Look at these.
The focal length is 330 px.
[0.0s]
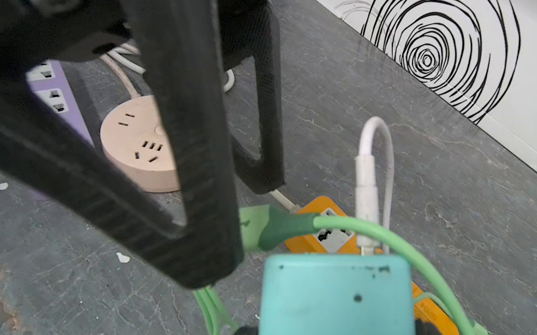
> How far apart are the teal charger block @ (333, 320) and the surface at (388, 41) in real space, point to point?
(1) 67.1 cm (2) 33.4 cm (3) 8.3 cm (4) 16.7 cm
(1)
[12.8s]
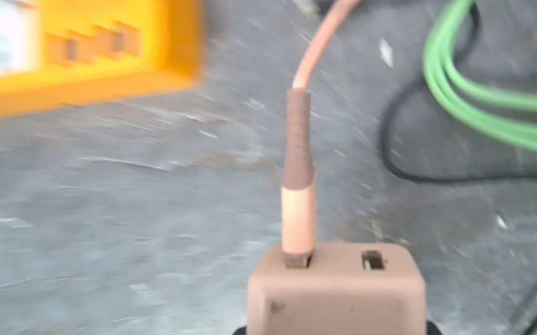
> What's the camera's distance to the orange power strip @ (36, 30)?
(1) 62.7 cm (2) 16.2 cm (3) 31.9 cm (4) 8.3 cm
(2)
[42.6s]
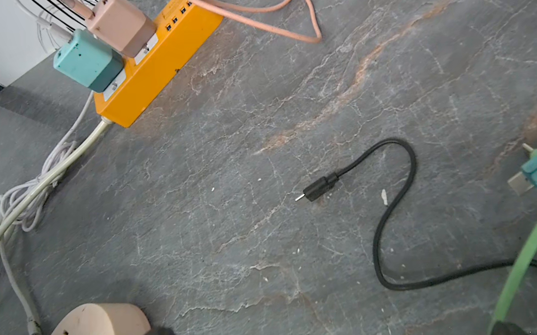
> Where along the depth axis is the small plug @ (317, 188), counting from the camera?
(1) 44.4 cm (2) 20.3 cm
(2)
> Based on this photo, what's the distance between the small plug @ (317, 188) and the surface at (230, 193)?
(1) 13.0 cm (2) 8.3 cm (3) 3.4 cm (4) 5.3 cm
(2)
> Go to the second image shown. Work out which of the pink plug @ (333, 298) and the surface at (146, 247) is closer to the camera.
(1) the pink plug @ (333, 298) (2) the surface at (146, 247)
(1)
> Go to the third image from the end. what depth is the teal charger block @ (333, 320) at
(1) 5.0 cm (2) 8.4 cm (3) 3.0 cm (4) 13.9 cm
(2)
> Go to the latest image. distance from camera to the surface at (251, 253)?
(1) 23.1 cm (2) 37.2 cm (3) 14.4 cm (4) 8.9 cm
(1)
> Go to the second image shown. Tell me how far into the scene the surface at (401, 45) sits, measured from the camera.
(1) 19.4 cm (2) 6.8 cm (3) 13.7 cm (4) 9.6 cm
(3)
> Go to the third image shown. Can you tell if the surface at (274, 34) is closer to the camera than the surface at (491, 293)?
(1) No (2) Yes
(1)
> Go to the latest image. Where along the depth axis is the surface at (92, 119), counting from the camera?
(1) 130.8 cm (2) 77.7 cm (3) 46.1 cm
(3)
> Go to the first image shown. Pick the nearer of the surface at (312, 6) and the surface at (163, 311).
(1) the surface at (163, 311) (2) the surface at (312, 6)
(1)
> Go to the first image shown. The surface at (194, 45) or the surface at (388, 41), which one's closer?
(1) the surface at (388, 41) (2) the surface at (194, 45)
(2)
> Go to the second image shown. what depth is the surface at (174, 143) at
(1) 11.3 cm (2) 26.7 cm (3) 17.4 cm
(3)
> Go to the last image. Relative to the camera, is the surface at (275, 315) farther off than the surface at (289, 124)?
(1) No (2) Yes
(1)
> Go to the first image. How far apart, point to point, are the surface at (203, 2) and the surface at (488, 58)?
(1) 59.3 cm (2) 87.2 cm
(1)
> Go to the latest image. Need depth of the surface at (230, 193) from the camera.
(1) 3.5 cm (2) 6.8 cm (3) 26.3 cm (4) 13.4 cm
(3)
